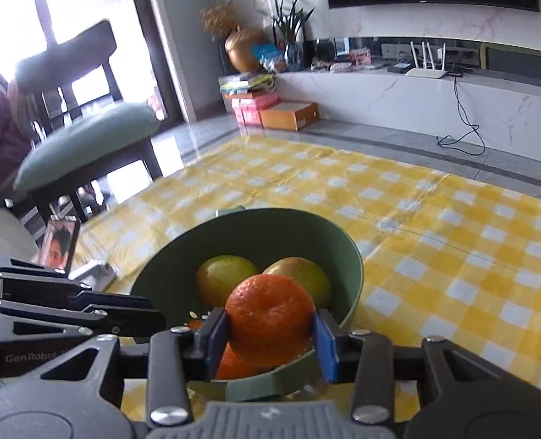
Would you say the point at [276, 46] or the green cushion near [89, 141] is farther from the camera?
(a) the point at [276, 46]
(b) the green cushion near [89, 141]
a
Find the difference in distance from the camera, the point at [127, 21] versus the point at [242, 233].
(a) 1.92 m
(b) 1.21 m
a
Let me know the depth of the point at [336, 22].
(a) 0.92 m
(b) 1.92 m
b
Tell me the distance from the viewpoint to the point at [123, 315].
(a) 0.25 m
(b) 0.12 m
(c) 0.18 m
c
The point at [450, 132] is it farther from camera than the point at [252, 89]?
(a) Yes
(b) No
b
how far is the point at [127, 21] from the green cushion near [89, 141] in real life
(a) 1.29 m
(b) 2.09 m
(c) 5.50 m
(d) 3.39 m
b
